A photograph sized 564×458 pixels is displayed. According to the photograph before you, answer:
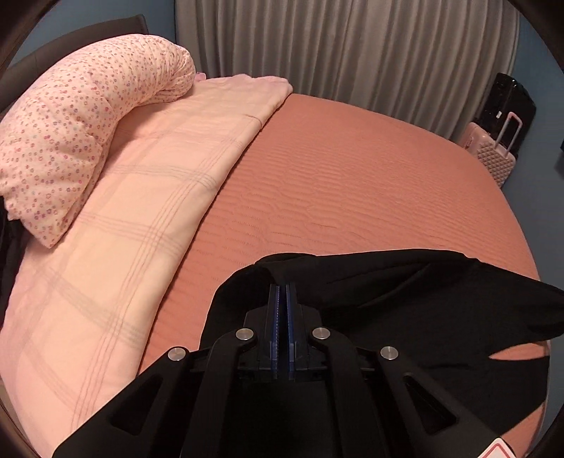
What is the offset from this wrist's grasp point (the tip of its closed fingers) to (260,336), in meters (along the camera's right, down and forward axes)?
(-0.008, 0.005, -0.052)

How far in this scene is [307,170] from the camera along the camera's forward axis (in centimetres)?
50.0

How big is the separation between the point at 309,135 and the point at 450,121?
1284 millimetres

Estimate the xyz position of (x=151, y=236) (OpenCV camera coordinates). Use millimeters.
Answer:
(-206, 3, 298)

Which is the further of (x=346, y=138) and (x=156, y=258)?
(x=346, y=138)

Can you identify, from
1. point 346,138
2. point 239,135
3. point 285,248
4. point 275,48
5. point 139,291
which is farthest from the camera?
point 275,48

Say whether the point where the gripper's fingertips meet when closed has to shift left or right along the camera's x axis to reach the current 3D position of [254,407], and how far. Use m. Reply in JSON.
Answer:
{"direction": "left", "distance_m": 0.029}

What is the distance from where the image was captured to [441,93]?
933 millimetres

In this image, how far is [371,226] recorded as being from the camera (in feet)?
1.349

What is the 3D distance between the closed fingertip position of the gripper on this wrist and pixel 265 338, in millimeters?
54

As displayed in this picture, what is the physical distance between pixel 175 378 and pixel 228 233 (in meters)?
0.329

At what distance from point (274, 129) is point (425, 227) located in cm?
51.2

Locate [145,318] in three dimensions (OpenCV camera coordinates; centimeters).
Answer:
(-19.4, 11.8, 24.8)

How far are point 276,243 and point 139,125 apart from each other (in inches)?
21.53

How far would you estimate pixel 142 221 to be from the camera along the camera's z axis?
1.021ft

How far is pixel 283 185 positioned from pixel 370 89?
1.162 metres

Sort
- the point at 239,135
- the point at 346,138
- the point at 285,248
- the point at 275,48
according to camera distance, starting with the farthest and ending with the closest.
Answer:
1. the point at 275,48
2. the point at 346,138
3. the point at 239,135
4. the point at 285,248

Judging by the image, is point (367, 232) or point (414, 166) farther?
point (414, 166)

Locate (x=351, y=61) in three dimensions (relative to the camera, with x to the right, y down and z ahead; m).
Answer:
(0.423, -1.056, 0.971)

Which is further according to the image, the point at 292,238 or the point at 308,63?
the point at 308,63

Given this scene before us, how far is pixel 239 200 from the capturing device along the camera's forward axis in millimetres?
420

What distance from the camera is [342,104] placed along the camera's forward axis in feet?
2.867

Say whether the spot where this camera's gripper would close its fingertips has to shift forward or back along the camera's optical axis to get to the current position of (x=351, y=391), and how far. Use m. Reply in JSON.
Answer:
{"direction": "back", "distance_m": 0.083}

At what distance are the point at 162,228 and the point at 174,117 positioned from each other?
42.3 centimetres

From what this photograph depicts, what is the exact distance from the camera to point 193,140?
0.462 m

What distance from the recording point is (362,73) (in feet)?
3.303

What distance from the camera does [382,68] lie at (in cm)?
96.0
